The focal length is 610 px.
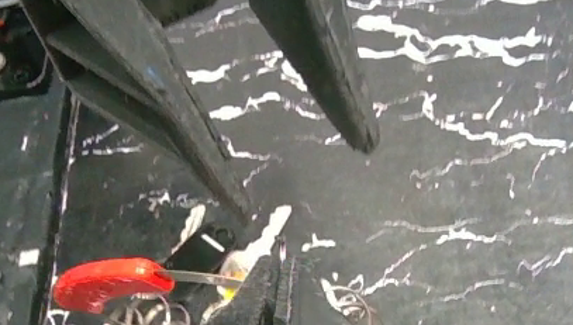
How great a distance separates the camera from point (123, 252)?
30.6 cm

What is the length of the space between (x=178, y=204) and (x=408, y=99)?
5.52 inches

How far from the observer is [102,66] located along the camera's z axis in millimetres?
176

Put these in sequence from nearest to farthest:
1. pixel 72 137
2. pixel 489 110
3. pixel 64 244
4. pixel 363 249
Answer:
1. pixel 363 249
2. pixel 64 244
3. pixel 489 110
4. pixel 72 137

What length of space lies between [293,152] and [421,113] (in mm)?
75

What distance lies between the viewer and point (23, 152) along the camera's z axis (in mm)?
356

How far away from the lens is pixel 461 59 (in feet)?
1.178

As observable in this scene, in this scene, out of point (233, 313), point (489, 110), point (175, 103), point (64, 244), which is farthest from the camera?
point (489, 110)

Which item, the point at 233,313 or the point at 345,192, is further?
the point at 345,192

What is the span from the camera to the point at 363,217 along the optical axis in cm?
30.2

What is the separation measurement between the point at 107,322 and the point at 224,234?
2.70 inches

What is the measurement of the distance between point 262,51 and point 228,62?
0.022m

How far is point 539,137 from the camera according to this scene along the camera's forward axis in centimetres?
31.9

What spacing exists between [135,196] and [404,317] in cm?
15.3

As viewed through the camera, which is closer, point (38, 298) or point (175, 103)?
point (175, 103)

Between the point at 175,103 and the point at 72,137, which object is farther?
the point at 72,137

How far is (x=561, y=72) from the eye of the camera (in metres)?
0.345

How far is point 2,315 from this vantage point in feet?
0.966

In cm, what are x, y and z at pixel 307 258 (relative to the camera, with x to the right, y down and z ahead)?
(1.0, 4.6, 29.2)

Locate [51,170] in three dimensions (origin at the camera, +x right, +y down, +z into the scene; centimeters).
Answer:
(-13.0, 0.5, 34.4)

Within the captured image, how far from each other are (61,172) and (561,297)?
265 millimetres

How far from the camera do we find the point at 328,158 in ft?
1.071

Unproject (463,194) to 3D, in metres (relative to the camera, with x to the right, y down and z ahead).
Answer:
(0.089, 0.016, 0.303)
